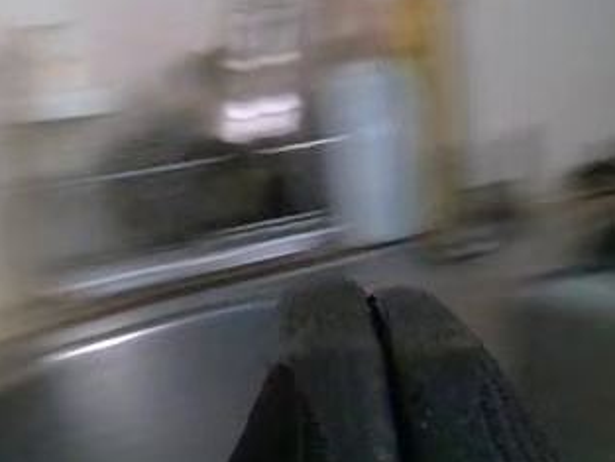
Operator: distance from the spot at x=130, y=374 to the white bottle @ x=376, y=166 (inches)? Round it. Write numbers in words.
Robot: eight inches
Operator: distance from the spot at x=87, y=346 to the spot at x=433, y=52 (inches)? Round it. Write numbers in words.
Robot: twelve inches
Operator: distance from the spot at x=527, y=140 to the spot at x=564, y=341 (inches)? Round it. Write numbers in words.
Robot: twelve inches
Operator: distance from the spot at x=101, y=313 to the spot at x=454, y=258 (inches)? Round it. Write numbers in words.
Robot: nine inches
